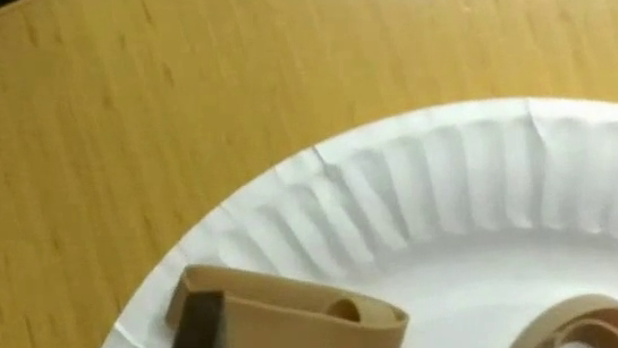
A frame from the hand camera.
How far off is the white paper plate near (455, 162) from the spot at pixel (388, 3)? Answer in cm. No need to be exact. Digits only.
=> 4
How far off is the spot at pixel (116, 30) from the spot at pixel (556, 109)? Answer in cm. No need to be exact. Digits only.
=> 11
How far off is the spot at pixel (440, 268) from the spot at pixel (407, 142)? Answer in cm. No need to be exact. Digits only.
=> 3
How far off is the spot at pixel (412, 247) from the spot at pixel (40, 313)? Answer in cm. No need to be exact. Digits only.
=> 10
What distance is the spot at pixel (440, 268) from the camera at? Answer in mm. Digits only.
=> 200
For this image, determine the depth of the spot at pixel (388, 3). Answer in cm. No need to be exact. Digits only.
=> 21
